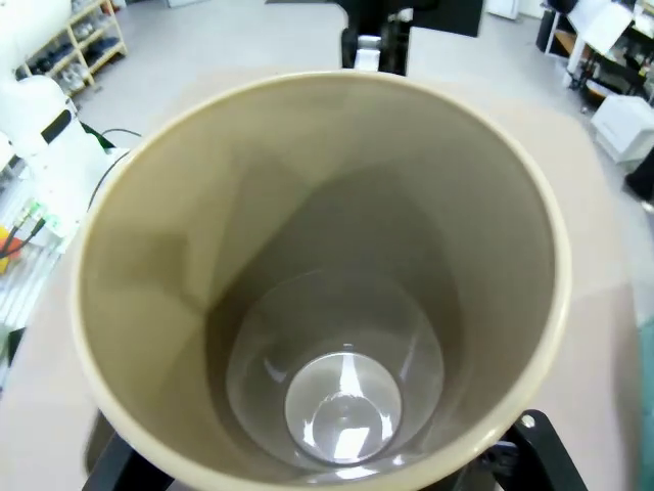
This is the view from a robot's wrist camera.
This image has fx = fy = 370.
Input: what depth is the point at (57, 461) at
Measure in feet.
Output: 0.7 ft
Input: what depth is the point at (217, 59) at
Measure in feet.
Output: 7.2 ft
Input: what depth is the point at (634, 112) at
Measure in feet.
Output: 4.6 ft
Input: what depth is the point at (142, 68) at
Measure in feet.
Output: 7.4 ft
